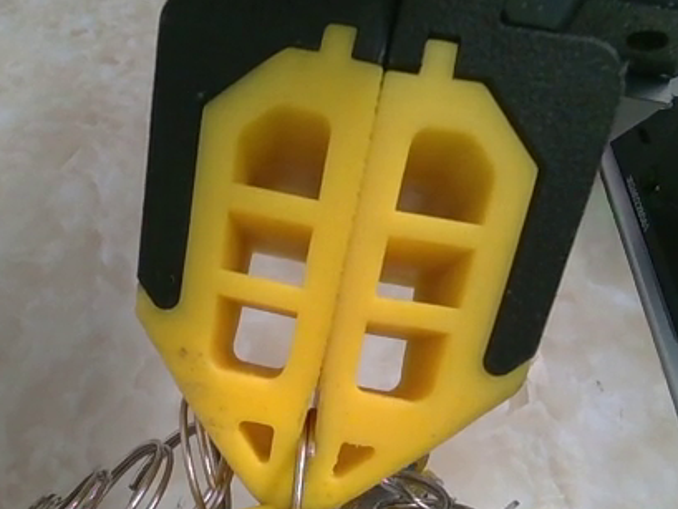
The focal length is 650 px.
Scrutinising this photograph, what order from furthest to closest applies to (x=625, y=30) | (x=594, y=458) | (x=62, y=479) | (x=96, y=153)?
(x=96, y=153) > (x=594, y=458) > (x=62, y=479) > (x=625, y=30)

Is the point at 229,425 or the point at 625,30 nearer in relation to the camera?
the point at 229,425

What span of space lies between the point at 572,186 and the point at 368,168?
0.024 metres

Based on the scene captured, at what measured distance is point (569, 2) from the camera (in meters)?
0.075

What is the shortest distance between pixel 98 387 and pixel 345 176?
0.244m

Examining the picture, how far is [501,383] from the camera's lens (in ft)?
0.274

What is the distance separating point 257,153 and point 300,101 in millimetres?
10

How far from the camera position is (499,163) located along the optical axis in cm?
7.8

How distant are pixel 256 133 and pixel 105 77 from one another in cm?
41.3

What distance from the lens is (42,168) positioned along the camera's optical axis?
1.257 ft

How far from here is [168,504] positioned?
25.1cm

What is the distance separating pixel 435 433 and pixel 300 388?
0.73 inches

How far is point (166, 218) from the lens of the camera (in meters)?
0.080

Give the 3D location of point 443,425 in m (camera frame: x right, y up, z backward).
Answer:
(0.014, -0.022, -0.085)

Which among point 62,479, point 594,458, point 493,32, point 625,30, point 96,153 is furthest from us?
point 96,153

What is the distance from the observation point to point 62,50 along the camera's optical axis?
469 mm

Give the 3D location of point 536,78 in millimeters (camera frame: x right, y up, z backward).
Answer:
(22, 19, -76)

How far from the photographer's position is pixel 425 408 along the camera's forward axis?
0.084m

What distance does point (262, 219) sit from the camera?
0.264 feet

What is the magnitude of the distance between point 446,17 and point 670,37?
0.050m

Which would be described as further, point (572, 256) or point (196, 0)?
point (572, 256)

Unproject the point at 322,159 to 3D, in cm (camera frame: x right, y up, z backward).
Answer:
(-0.2, 1.2, -8.4)

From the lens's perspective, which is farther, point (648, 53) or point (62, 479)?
point (62, 479)
